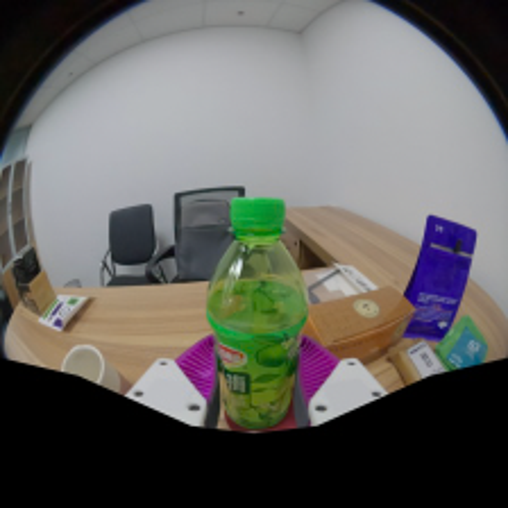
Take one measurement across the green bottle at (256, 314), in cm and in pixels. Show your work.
True size: about 4.8 cm
Opposite edges: (207, 314), (307, 314)
Size in the image = 307 - 207 = 100 px
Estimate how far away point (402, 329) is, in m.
0.19
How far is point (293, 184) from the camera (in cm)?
143.1
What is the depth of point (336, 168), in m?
1.16
